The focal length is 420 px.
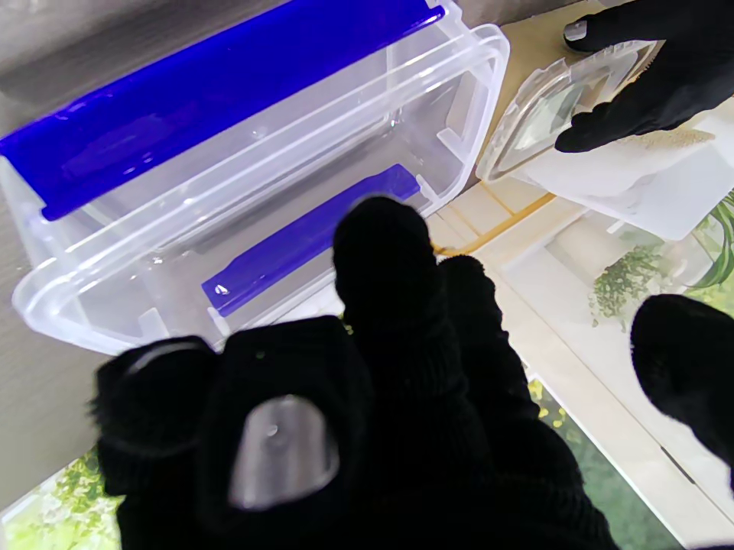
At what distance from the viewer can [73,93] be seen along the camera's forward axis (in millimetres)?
154

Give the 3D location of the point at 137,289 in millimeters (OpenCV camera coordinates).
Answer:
(-118, 7, 229)

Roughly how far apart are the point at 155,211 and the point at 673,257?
50.4cm

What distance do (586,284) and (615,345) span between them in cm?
7.1

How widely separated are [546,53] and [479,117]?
106 mm

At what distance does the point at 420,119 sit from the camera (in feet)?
0.881

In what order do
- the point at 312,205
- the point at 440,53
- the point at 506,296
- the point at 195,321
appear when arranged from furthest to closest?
the point at 506,296, the point at 312,205, the point at 195,321, the point at 440,53

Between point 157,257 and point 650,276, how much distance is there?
18.21 inches

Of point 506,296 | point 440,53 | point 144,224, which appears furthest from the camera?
point 506,296

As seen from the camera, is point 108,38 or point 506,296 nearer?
point 108,38

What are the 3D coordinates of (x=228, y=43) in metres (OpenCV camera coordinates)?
(-0.047, -0.079, 0.147)

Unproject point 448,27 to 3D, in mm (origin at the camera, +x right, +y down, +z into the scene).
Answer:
(32, -98, 161)

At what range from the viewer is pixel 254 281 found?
0.263m

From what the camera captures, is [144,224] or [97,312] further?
[97,312]

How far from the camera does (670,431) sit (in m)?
0.362

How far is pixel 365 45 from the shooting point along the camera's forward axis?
0.155 metres

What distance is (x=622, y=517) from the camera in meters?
0.340

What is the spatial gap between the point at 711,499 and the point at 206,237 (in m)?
0.463

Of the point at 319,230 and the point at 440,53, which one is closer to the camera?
the point at 440,53

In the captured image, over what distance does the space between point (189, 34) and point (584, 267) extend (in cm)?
42.3

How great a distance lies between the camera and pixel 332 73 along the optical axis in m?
0.154

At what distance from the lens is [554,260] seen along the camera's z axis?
17.70 inches

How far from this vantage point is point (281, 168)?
14.4cm
